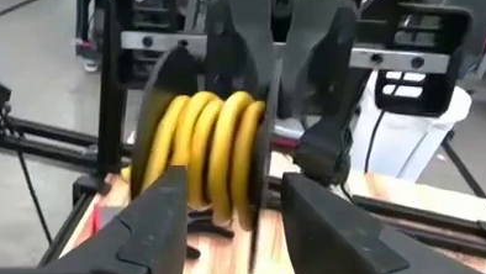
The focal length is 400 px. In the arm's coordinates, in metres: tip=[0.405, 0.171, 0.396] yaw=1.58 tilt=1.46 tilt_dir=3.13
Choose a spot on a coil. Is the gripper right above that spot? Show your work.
Coil: at (204, 146)
Spot straight below the gripper: (238, 185)
Offset right in the picture ≈ -0.011 m
Offset up in the picture ≈ 0.006 m
Picture right, in the arm's axes = (cos(yaw), sin(yaw)) = (cos(1.58), sin(1.58)) = (-0.009, 1.000)
Picture up, in the arm's axes = (-sin(yaw), cos(yaw)) = (-1.000, -0.009)
Move = offset right · picture right + offset up · picture up = -0.011 · (-0.009, 1.000) + 0.006 · (-1.000, -0.009) = (-0.006, -0.011) m
New position = tip + move = (0.405, 0.171) + (-0.006, -0.011) = (0.399, 0.160) m
Distance to move = √((-0.006)² + (-0.011)²) = 0.013 m
Lined up (within 0.02 m)? 0.013 < 0.02, so yes
